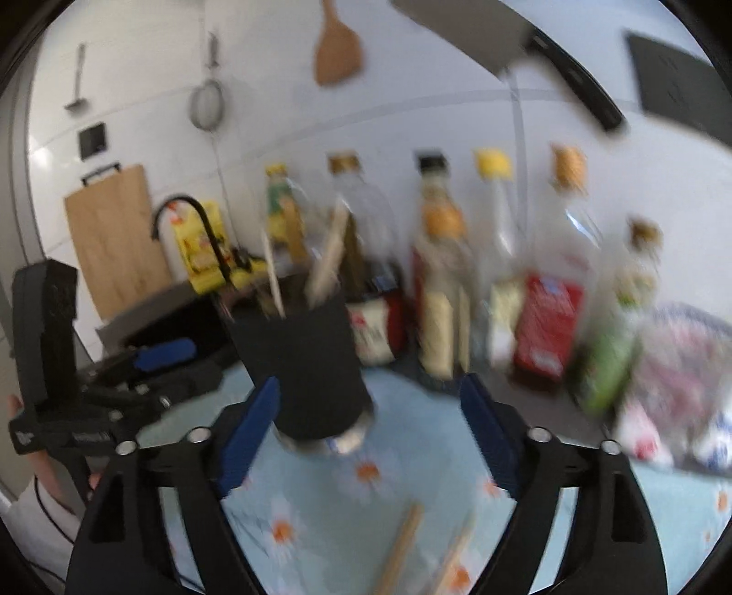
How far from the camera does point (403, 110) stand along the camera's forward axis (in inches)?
11.15

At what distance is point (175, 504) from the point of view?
189 mm

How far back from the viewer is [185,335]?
66.3 cm

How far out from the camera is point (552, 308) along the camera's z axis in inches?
8.60

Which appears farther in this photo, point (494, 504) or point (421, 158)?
point (421, 158)

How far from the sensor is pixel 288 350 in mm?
197

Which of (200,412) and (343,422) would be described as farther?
(200,412)

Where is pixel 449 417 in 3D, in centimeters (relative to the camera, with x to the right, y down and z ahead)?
(8.7, 11.8, 26.9)

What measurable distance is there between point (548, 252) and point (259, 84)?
586mm

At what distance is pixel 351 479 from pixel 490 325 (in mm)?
201

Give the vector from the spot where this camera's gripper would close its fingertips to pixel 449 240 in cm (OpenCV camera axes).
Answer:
(6.8, -8.9, 9.1)

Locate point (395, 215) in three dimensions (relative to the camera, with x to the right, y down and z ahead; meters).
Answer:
(0.041, -0.121, 0.372)

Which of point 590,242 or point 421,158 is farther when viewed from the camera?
point 421,158

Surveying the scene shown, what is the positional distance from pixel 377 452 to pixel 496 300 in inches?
7.30

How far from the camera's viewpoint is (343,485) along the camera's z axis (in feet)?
0.716

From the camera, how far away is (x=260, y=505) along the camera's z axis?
7.90 inches

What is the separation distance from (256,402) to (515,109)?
1.039 feet

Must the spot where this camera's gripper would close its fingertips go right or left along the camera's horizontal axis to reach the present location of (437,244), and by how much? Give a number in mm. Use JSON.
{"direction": "right", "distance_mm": 59}

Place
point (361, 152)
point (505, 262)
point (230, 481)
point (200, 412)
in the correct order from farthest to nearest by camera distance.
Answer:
point (361, 152) → point (200, 412) → point (505, 262) → point (230, 481)

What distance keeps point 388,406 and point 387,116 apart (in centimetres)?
35.2

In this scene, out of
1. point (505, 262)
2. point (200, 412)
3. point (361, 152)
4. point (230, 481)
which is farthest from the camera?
point (361, 152)

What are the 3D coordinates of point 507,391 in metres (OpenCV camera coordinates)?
(0.163, 0.099, 0.283)

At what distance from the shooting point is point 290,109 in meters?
0.396

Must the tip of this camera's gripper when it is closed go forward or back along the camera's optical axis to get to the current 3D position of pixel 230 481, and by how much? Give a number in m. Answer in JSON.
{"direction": "back", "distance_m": 0.066}

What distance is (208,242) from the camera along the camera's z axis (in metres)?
0.670

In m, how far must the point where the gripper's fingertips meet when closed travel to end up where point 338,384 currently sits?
0.109

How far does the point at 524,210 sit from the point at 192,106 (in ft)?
2.604
